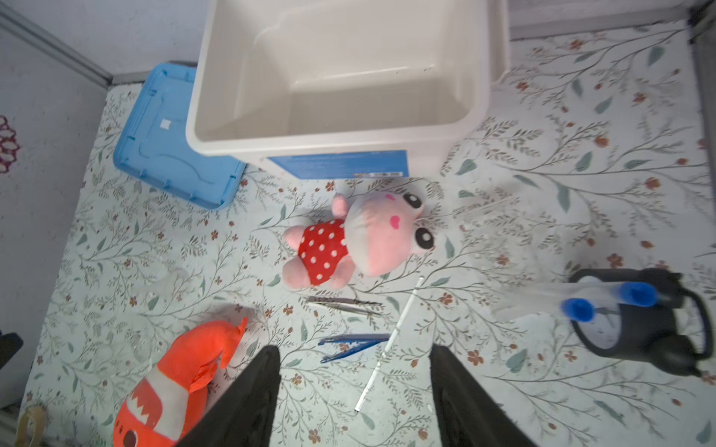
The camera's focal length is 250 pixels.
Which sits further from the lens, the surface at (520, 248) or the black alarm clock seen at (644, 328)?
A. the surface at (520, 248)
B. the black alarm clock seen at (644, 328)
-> A. the surface at (520, 248)
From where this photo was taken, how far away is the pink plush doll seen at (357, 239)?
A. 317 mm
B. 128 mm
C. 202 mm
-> A. 317 mm
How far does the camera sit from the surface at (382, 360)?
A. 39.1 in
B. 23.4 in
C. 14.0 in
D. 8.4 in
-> C. 14.0 in
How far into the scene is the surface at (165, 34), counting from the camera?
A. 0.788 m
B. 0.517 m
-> B. 0.517 m
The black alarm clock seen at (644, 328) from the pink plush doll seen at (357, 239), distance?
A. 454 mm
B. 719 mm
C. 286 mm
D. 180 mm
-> C. 286 mm
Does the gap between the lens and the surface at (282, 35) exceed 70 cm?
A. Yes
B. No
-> B. No
